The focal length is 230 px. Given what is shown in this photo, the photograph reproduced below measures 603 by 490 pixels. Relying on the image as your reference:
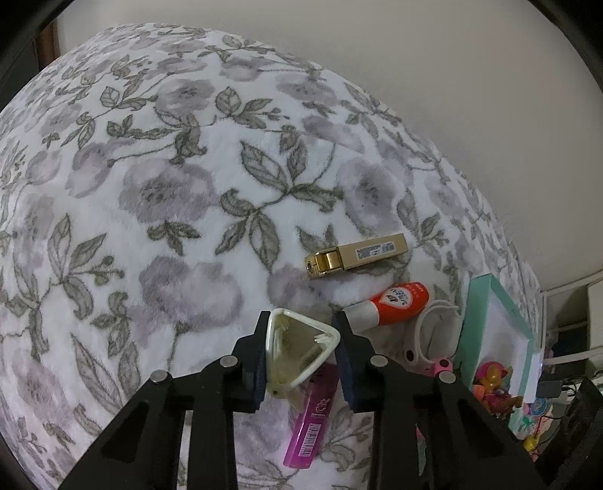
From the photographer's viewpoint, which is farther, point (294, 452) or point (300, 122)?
point (300, 122)

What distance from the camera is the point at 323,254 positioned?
0.469 ft

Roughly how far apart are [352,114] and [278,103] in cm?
8.9

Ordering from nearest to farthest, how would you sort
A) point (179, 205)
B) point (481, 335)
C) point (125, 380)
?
point (125, 380)
point (179, 205)
point (481, 335)

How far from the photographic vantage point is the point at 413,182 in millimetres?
224

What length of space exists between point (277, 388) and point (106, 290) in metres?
0.12

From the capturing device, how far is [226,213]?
14.8 cm

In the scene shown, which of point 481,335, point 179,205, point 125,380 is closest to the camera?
point 125,380

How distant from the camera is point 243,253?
0.474 feet

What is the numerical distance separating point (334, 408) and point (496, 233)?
0.36m

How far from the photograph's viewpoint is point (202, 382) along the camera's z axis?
6.5cm

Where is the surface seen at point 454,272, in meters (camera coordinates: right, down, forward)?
(0.165, 0.014, 0.209)

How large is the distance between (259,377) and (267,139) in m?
0.17

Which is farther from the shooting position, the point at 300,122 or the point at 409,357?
the point at 300,122

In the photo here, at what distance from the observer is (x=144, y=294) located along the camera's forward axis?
0.12 metres

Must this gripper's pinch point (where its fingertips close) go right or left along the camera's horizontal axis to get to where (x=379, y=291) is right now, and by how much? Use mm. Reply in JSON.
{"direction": "right", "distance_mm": 61}

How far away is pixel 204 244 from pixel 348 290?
10.2 cm

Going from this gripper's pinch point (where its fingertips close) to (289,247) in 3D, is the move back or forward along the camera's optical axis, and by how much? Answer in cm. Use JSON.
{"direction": "forward", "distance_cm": 2.5}

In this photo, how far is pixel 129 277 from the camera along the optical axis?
115mm

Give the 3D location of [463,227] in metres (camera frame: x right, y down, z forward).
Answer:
(0.207, -0.040, 0.240)

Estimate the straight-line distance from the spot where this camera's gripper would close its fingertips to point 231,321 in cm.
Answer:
4.1

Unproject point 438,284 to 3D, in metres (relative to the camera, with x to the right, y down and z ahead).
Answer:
(0.134, 0.025, 0.195)

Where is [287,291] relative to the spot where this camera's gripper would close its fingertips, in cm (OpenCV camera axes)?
(-0.8, -1.4, 1.7)

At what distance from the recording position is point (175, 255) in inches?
5.10

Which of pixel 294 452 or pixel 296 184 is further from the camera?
pixel 296 184

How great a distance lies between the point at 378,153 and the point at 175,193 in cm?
19.7

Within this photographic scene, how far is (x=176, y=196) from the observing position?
0.456 feet
